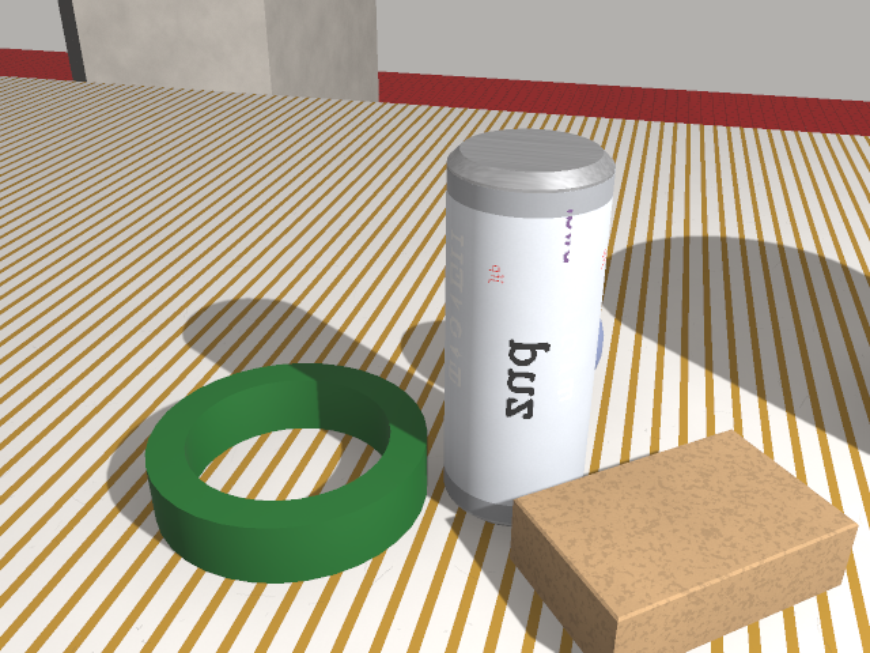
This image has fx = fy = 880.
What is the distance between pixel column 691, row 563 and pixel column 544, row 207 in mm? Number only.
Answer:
116
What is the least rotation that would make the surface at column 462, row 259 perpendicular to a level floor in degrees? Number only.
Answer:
0
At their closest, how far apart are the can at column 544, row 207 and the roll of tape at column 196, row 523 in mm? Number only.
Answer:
6
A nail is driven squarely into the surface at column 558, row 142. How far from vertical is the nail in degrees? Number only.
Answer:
0
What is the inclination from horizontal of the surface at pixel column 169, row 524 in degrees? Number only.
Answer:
90
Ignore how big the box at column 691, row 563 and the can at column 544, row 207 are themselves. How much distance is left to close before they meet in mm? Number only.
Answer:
7
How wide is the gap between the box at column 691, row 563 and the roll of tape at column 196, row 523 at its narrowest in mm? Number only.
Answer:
38
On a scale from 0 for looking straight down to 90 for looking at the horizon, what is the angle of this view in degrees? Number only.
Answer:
61
